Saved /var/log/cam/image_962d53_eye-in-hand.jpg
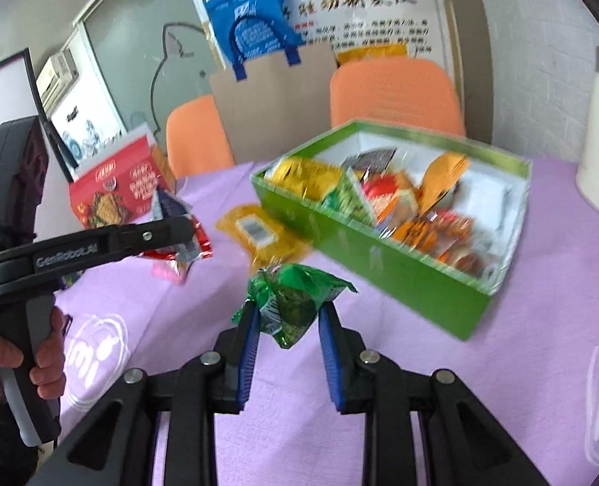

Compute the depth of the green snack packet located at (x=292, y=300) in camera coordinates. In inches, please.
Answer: 4.1 in
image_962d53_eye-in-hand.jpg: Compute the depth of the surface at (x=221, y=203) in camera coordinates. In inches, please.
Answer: 16.2 in
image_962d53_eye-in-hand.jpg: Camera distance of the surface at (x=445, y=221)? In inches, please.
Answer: 7.8 in
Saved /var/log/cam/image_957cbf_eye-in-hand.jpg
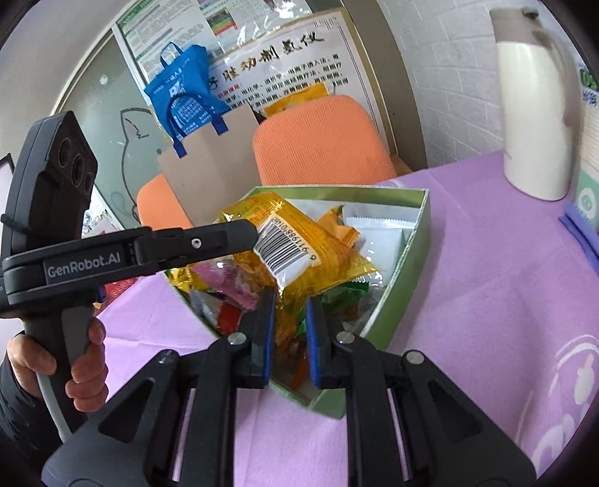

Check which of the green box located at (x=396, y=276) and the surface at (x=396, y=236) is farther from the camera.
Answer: the surface at (x=396, y=236)
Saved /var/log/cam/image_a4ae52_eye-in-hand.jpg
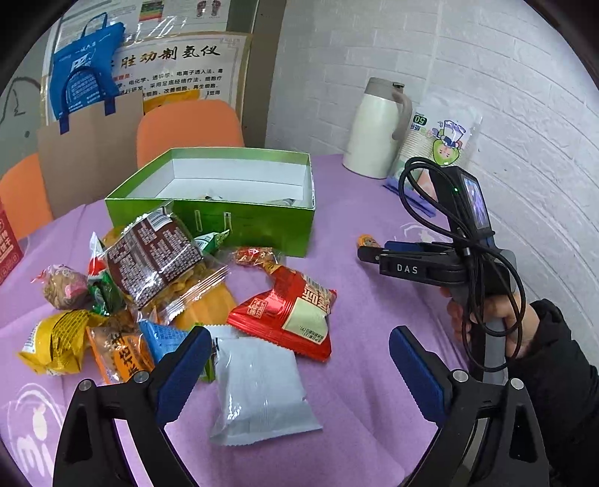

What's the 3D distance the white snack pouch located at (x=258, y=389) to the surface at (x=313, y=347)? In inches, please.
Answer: 2.3 in
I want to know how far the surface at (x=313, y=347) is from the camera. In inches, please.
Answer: 6.9 in
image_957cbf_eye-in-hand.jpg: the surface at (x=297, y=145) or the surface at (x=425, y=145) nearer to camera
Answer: the surface at (x=297, y=145)
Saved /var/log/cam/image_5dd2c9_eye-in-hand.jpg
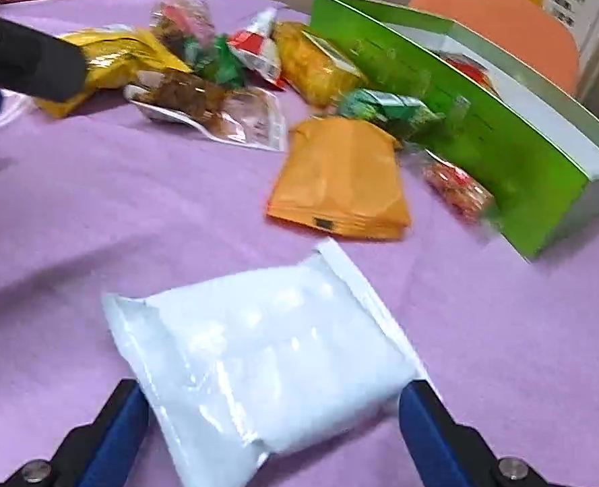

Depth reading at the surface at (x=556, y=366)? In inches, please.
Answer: 6.9 in
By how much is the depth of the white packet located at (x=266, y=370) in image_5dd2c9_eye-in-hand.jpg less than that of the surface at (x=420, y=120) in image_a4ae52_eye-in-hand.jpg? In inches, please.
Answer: 10.5 in
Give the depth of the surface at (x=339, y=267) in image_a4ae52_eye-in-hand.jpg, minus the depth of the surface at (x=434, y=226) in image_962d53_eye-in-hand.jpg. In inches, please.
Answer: 3.4 in
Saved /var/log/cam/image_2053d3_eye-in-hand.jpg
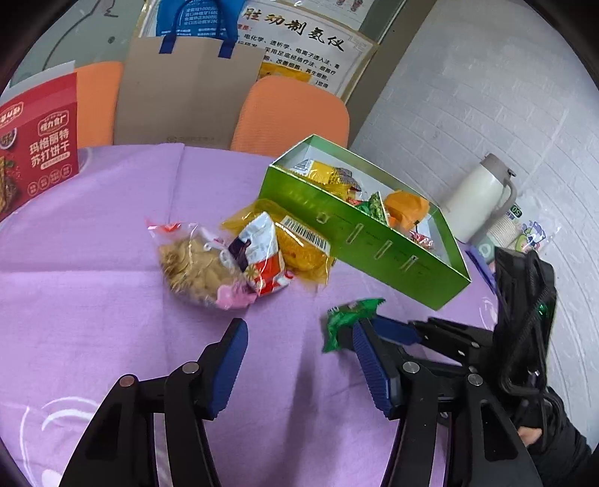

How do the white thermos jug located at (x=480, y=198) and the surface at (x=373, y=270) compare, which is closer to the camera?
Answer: the surface at (x=373, y=270)
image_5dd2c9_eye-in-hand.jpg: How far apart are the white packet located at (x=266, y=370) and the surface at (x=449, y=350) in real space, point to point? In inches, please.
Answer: 3.6 in
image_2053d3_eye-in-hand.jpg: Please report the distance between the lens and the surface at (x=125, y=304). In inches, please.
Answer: 5.4 in
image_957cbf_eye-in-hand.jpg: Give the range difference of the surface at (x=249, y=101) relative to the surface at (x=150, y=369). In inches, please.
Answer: 30.7 in
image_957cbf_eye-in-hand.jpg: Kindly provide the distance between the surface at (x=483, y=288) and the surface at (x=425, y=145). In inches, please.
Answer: 36.1 in
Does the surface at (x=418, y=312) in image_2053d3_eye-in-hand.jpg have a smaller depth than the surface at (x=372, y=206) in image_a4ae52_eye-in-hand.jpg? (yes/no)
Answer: yes
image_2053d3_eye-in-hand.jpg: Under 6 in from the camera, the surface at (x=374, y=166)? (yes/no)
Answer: no
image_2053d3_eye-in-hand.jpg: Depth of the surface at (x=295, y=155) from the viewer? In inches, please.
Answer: 12.4 in
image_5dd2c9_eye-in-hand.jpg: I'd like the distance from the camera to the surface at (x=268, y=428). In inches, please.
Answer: 4.1 in
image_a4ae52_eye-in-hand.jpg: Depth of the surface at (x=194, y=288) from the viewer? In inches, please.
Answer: 7.4 in
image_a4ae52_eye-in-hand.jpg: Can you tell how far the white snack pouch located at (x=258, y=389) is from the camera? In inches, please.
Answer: 5.4 in
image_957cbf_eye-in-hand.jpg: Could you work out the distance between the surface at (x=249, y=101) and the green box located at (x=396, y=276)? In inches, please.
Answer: 37.1 in
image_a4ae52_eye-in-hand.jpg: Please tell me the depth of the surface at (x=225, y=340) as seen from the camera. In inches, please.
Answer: 6.2 in
